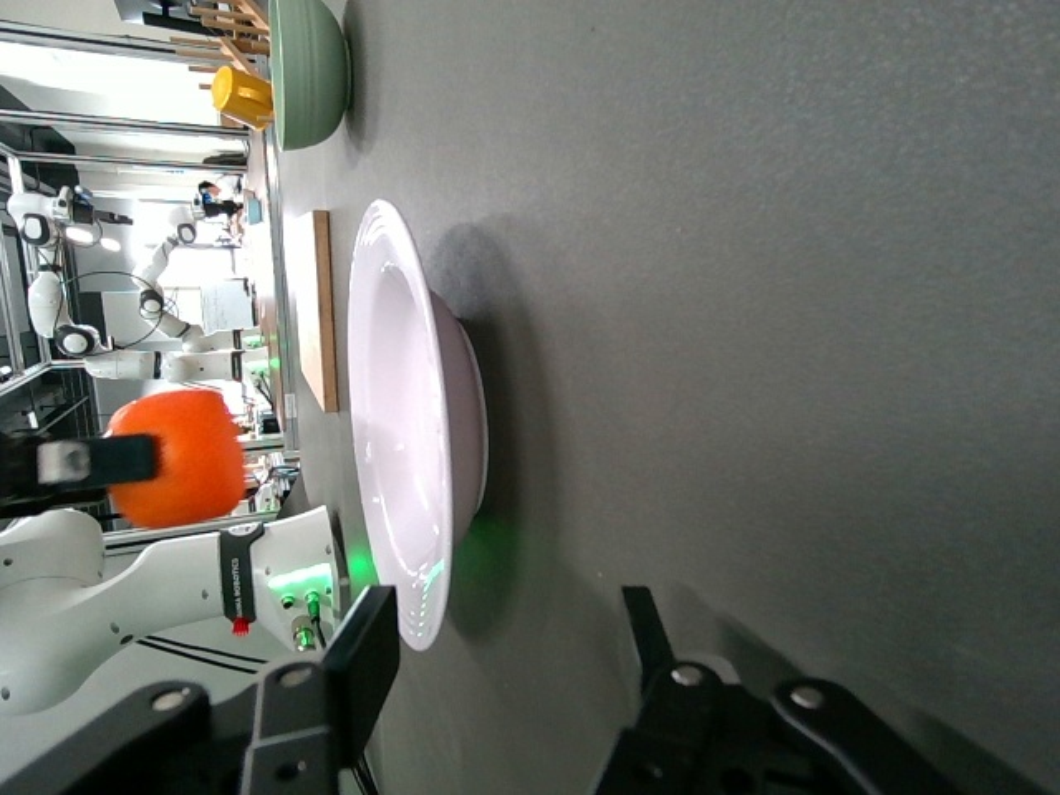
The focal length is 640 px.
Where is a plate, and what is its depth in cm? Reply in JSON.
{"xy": [418, 406], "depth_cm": 36.4}
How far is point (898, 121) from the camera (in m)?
0.104
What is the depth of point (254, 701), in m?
0.111
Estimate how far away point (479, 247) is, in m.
0.280
